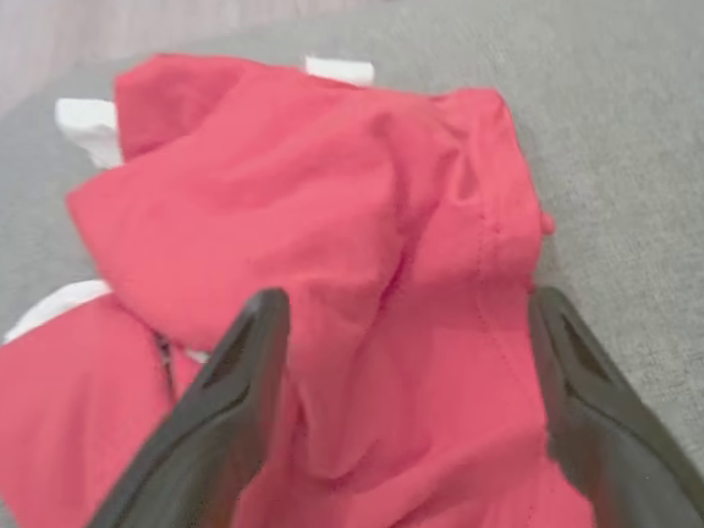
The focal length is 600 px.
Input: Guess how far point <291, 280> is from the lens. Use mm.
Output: Approx. 154 mm.
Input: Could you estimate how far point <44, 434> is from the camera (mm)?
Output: Approx. 170 mm.
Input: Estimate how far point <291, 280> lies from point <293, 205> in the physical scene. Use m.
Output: Approx. 0.033 m.
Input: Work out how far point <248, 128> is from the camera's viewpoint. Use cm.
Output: Approx. 20.6 cm.
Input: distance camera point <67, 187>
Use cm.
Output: Approx. 27.7 cm.
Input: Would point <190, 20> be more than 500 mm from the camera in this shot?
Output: Yep.
